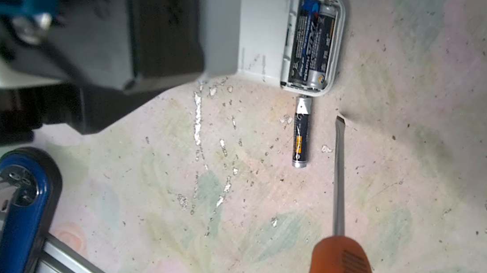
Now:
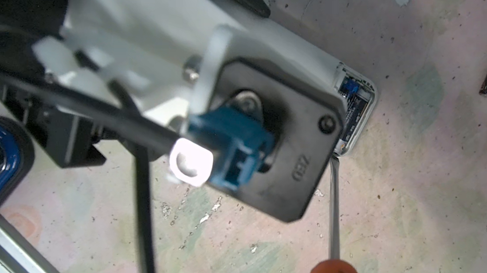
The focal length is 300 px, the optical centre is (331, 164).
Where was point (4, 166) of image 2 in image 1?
[38, 190]
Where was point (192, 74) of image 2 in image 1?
moved
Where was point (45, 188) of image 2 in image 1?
[78, 204]
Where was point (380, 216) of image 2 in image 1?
[401, 158]
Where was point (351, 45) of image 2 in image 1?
out of view
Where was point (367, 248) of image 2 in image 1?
[393, 198]
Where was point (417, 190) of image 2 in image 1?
[437, 119]
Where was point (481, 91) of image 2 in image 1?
out of view
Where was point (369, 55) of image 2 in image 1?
out of view
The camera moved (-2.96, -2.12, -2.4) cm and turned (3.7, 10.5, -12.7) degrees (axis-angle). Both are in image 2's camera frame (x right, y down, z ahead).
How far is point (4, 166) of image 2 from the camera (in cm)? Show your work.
In image 1: (38, 190)
Lens distortion: small
Corrected for the turn = (38, 190) rotated by (-3.7, -10.5, 12.7) degrees = (-95, 130)
Parallax in x = -95 - 4 = -99 px
Pixels from centre = -95 - 331 = -426 px
Depth = (focal length · move right - pixels from centre · move ahead) / parallax = (300 · (-2.96) - (-426) · (-2.4)) / (-99) = (-888 - 1022.4) / (-99) = -1910.4 / (-99) = 19.3 cm
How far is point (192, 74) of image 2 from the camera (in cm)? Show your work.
In image 1: it moved, so can't triangulate
Estimated depth ≈ 6.9 cm
